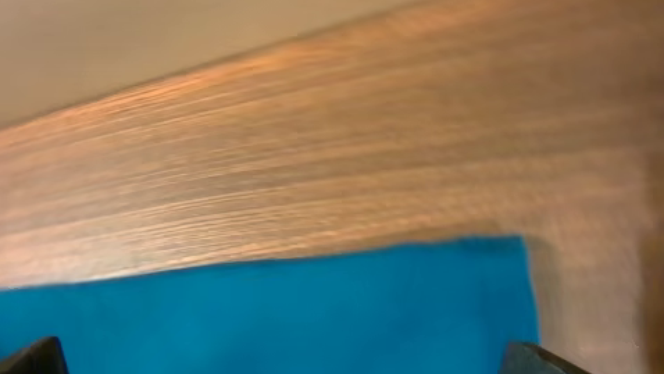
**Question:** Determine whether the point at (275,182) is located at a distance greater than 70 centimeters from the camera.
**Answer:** no

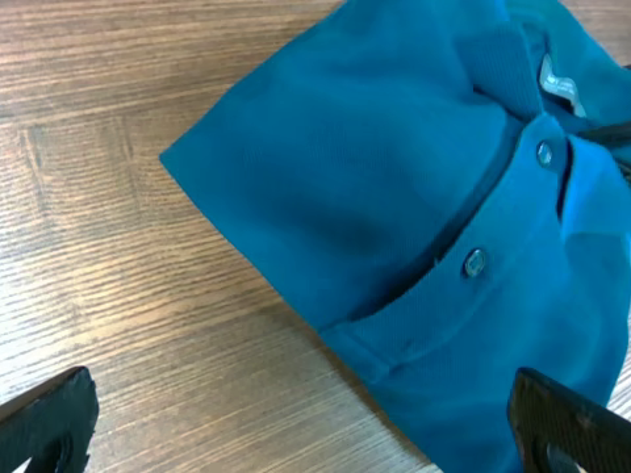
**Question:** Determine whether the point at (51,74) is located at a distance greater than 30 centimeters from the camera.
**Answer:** no

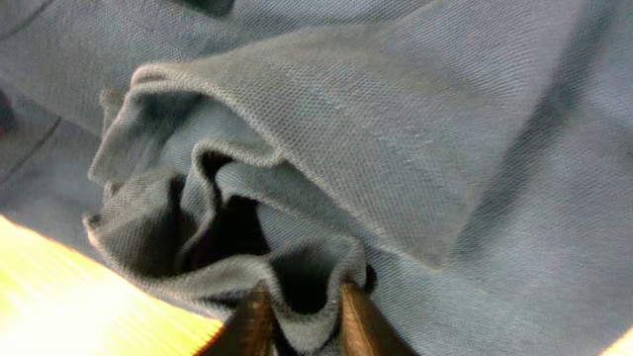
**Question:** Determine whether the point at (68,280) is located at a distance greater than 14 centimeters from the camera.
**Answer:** yes

